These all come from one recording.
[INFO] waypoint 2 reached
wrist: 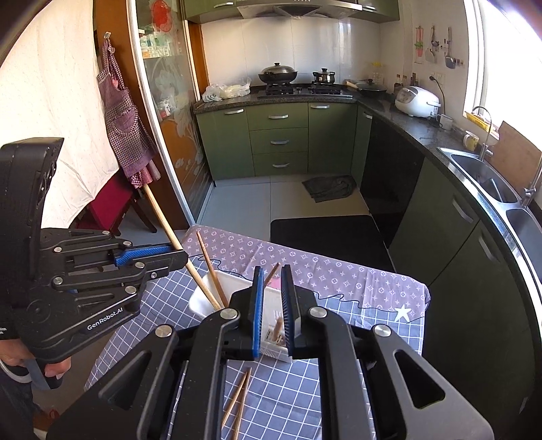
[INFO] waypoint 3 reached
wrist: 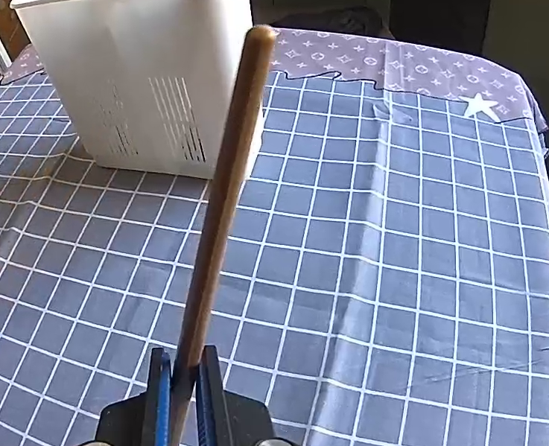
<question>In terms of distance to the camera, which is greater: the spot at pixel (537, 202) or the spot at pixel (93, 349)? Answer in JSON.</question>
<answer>{"answer": "spot at pixel (537, 202)"}</answer>
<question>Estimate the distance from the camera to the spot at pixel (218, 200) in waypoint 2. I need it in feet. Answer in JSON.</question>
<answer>{"answer_ft": 5.9}</answer>
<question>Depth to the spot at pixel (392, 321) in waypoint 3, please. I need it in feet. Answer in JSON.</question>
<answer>{"answer_ft": 0.9}</answer>
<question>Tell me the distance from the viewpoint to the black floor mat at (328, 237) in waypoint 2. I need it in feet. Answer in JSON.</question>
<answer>{"answer_ft": 4.6}</answer>
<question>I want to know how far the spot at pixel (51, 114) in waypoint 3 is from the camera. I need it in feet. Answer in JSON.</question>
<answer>{"answer_ft": 1.3}</answer>
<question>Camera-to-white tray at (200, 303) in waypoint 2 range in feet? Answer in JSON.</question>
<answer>{"answer_ft": 0.8}</answer>
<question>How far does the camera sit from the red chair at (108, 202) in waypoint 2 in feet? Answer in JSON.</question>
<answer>{"answer_ft": 3.4}</answer>
